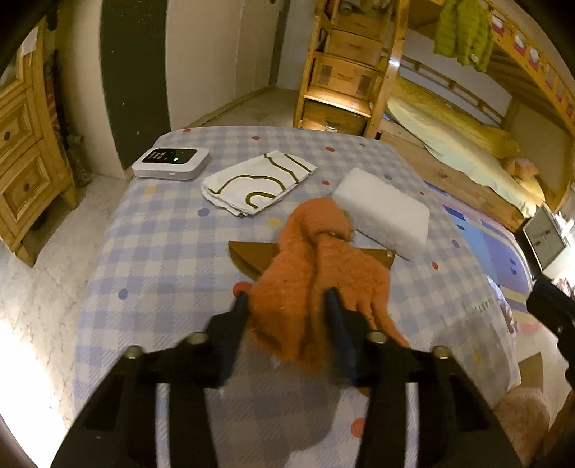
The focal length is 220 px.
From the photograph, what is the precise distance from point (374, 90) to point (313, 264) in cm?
153.8

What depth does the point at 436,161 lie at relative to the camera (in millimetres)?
1045

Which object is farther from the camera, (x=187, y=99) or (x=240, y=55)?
(x=240, y=55)

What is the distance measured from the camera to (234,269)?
0.165m

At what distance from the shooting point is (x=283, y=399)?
111 millimetres

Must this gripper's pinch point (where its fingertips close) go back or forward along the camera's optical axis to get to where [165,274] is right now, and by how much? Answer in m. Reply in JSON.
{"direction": "forward", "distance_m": 0.022}

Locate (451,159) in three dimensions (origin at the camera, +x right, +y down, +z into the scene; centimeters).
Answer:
(98.3, -50.5, 98.2)

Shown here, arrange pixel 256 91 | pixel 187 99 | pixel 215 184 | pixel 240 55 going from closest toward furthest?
pixel 215 184 < pixel 187 99 < pixel 240 55 < pixel 256 91

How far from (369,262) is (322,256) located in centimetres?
3.6

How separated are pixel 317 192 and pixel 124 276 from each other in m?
0.209

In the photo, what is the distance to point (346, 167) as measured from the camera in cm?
28.6

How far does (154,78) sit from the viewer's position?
2.207 feet

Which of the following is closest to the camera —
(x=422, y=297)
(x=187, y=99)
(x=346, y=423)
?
(x=346, y=423)

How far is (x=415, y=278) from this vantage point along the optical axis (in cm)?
18.2

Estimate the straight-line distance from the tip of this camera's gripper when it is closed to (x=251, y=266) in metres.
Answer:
0.041

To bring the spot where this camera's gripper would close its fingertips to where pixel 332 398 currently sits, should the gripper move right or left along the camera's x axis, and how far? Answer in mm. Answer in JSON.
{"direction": "right", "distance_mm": 29}

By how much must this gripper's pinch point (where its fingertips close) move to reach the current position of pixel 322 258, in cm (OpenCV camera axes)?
(2.1, -2.6, -0.2)

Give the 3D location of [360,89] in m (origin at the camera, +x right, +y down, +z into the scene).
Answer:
(0.501, -1.047, 1.182)

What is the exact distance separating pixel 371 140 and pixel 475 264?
11.60 inches

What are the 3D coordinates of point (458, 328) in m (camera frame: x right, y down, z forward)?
(0.162, 0.079, 0.151)

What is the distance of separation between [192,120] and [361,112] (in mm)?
1009

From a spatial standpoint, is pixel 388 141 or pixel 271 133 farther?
pixel 388 141

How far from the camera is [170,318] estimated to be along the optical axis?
13.3cm

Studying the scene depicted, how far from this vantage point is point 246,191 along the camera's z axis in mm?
208

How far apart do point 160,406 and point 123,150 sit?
105.0cm

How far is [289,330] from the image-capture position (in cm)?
10.6

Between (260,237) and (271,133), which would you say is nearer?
(260,237)
